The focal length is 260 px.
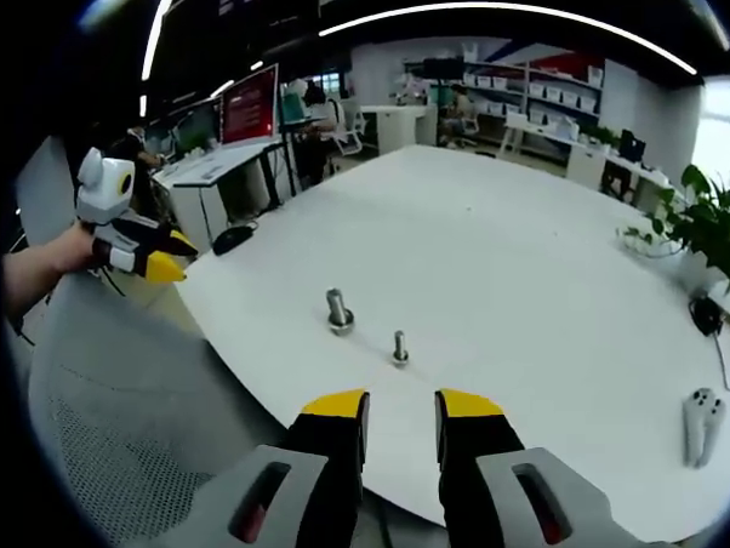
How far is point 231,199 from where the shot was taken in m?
2.298

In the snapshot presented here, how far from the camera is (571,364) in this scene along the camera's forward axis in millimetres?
247

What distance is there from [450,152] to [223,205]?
2.112m

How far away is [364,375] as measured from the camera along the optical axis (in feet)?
0.960

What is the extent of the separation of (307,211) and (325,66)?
6001 millimetres

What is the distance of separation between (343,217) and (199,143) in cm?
338.9

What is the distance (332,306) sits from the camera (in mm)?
319

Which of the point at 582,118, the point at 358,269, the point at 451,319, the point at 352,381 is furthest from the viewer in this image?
the point at 582,118

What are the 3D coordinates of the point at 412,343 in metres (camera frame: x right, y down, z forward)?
(0.061, 0.090, 0.320)

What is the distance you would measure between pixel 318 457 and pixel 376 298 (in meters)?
0.329

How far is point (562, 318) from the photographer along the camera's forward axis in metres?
0.307

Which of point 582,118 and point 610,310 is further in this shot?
point 582,118

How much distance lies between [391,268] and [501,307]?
19.3 cm

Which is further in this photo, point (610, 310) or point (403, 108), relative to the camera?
point (403, 108)

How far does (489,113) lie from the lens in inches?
166.78

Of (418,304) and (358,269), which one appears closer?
(418,304)

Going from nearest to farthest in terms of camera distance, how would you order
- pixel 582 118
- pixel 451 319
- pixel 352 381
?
pixel 352 381 → pixel 451 319 → pixel 582 118

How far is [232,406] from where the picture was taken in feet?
0.895

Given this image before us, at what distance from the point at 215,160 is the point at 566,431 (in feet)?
3.452

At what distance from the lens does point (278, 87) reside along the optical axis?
0.568 metres

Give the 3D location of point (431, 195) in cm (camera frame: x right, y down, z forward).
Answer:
(17.4, -21.1, 65.2)

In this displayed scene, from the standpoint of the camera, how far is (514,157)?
3628 millimetres

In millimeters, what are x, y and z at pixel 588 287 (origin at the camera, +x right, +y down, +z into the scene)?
(409, 24, 341)
